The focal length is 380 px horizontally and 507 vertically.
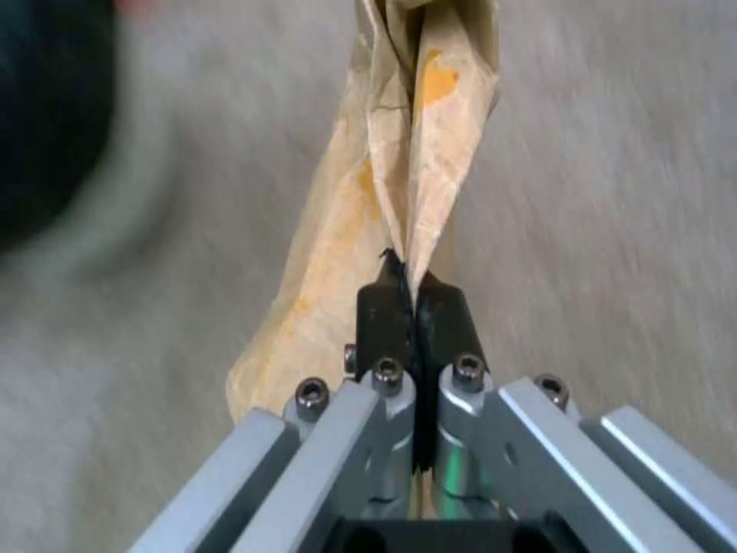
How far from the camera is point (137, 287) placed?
0.400m

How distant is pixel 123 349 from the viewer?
370 millimetres

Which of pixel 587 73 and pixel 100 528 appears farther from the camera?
pixel 587 73

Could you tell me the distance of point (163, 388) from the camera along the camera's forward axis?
35.1 cm

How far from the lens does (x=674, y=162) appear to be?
40.3 cm

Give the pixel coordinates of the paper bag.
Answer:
(399,176)

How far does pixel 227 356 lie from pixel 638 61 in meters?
0.557

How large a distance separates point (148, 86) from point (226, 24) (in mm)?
140

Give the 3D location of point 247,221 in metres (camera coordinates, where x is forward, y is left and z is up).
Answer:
(0.424, 0.139, 0.048)

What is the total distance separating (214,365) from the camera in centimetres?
35.7

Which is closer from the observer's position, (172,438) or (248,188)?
(172,438)

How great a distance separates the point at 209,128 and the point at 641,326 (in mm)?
517

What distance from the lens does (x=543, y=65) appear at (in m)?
0.483

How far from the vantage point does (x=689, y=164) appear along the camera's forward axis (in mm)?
400

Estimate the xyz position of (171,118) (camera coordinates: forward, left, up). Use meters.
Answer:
(0.506, 0.271, 0.163)

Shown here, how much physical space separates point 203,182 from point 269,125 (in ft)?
0.331

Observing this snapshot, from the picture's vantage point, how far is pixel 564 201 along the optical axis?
15.62 inches

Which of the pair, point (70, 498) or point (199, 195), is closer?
point (70, 498)
